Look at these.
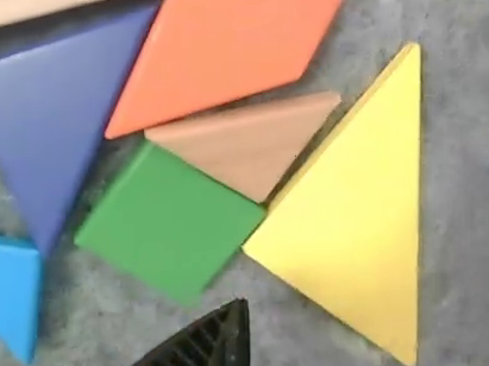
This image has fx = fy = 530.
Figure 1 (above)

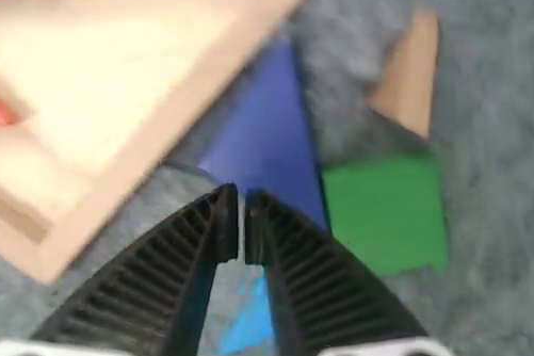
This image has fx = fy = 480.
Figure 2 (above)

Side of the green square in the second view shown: right.
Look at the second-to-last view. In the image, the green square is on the left.
